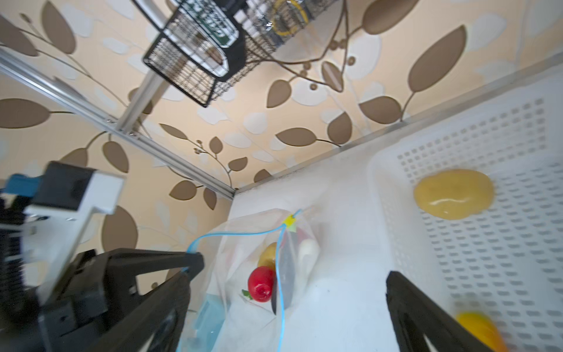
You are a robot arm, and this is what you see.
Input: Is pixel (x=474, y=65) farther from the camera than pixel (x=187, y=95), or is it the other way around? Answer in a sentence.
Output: Between pixel (x=474, y=65) and pixel (x=187, y=95), the one lying at greater depth is pixel (x=474, y=65).
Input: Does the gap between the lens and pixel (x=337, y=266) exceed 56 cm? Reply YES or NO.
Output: NO
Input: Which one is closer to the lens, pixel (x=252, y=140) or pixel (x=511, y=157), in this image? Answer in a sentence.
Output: Looking at pixel (x=252, y=140) and pixel (x=511, y=157), the camera sits closer to pixel (x=511, y=157).
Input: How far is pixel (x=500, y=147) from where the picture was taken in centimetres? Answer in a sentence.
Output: The camera sees pixel (x=500, y=147) at a depth of 27.6 cm.
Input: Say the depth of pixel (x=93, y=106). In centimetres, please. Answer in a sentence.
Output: The distance from the camera to pixel (x=93, y=106) is 56.5 cm.
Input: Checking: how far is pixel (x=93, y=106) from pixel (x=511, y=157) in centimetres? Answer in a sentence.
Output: The straight-line distance between pixel (x=93, y=106) and pixel (x=511, y=157) is 93.9 cm.
